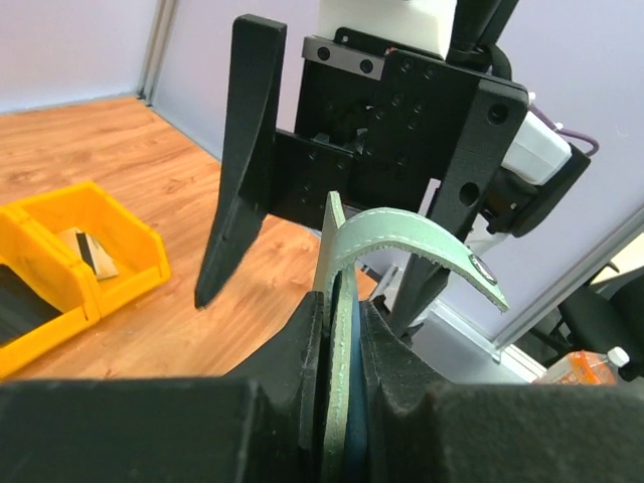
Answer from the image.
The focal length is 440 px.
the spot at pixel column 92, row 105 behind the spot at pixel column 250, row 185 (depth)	734 mm.
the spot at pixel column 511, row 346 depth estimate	974 mm.
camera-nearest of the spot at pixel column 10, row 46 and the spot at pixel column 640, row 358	The spot at pixel column 10, row 46.
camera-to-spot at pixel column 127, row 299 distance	595 mm.
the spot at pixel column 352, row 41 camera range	192 mm.
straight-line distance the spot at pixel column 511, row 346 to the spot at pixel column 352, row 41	950 mm.
